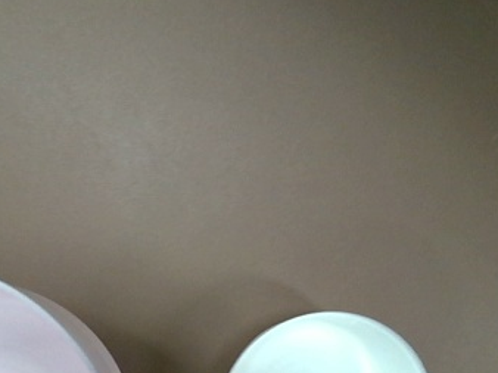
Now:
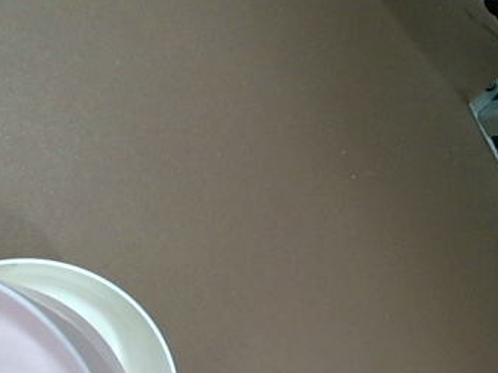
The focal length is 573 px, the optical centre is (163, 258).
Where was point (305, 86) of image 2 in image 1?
[446, 100]
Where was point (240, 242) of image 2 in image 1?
[431, 242]
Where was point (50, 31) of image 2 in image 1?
[242, 146]
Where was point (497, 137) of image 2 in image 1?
out of view
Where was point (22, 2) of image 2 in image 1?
[217, 134]
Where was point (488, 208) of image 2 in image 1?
out of view
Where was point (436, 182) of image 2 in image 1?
out of view
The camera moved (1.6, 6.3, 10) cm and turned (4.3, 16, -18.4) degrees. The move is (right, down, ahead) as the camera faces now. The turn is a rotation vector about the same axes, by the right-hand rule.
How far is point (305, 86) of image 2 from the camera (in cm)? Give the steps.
Match in image 1: (446, 100)
Lens distortion: small
Without the rotation = (446, 100) rotated by (-4.3, -16, 18.4) degrees = (291, 220)
Disparity in y = 220 − 86 = 134 px
Pixels from centre = 220 − 258 = -38 px
Depth = (focal length × move down − pixels from centre × move ahead) / disparity = (573 × 6.3 − (-38) × 10) / 134 = (3609.9 − (-380)) / 134 = 3989.9 / 134 = 29.8 cm
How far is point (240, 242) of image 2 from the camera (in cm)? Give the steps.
Match in image 1: (431, 242)
Lens distortion: small
Without the rotation = (431, 242) rotated by (-4.3, -16, 18.4) degrees = (243, 339)
Disparity in y = 339 − 242 = 97 px
Pixels from centre = 339 − 258 = 81 px
Depth = (focal length × move down − pixels from centre × move ahead) / disparity = (573 × 6.3 − 81 × 10) / 97 = (3609.9 − 810) / 97 = 2799.9 / 97 = 28.9 cm
